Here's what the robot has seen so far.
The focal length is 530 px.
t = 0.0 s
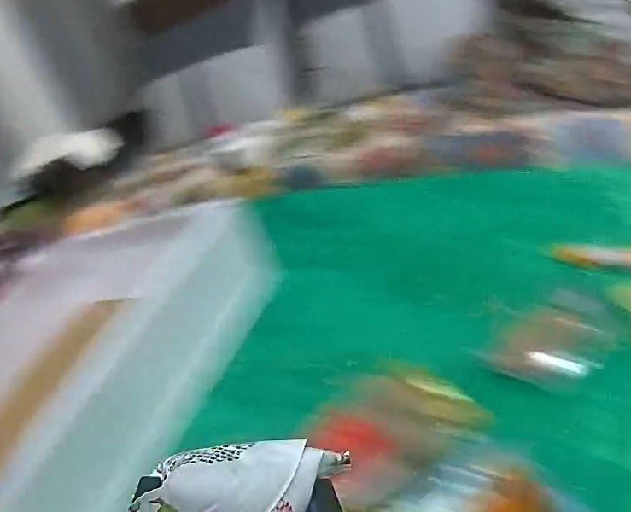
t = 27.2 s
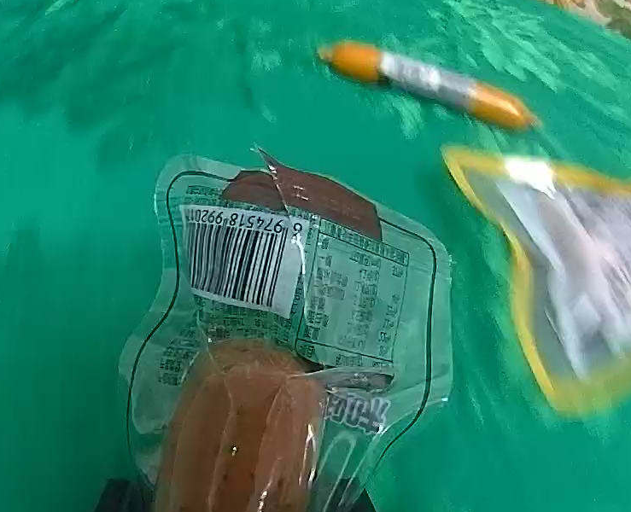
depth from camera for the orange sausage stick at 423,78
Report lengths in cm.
22.7 centimeters
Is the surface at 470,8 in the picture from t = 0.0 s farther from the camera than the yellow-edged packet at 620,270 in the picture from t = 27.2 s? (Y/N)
Y
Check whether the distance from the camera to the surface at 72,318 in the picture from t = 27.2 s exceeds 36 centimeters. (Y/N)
N
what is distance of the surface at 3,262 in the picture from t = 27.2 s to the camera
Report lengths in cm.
15.5 centimeters
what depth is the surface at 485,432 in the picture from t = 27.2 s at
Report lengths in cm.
13.9 centimeters
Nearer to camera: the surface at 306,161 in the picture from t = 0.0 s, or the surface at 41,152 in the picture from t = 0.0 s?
The surface at 306,161 in the picture from t = 0.0 s
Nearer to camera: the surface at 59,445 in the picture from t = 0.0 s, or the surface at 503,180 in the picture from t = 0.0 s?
The surface at 59,445 in the picture from t = 0.0 s
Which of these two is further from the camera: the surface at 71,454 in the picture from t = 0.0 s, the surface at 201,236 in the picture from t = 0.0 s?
The surface at 201,236 in the picture from t = 0.0 s
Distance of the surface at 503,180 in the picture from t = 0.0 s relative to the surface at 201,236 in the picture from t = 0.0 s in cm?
37.4 centimeters
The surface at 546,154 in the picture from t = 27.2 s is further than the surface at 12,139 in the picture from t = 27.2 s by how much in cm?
3.0 centimeters
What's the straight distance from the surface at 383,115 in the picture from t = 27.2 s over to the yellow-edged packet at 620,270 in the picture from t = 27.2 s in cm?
11.4 centimeters
